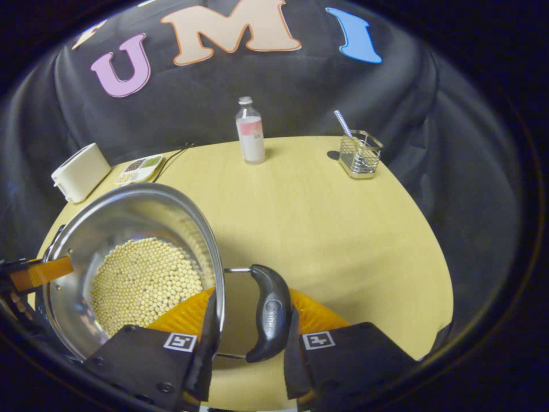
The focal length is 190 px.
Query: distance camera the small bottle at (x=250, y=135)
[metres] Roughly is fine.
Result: The estimated depth of the small bottle at (x=250, y=135) from the camera is 0.41 m.
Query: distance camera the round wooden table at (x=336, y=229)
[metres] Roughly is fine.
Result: The estimated depth of the round wooden table at (x=336, y=229) from the camera is 0.32 m.
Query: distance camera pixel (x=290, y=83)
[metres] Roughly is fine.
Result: The estimated depth of pixel (x=290, y=83) from the camera is 0.44 m.
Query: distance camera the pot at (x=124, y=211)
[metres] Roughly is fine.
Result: The estimated depth of the pot at (x=124, y=211) from the camera is 0.18 m.
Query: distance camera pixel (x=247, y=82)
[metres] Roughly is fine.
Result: The estimated depth of pixel (x=247, y=82) from the camera is 0.43 m.
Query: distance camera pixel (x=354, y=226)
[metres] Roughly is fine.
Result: The estimated depth of pixel (x=354, y=226) from the camera is 0.32 m.
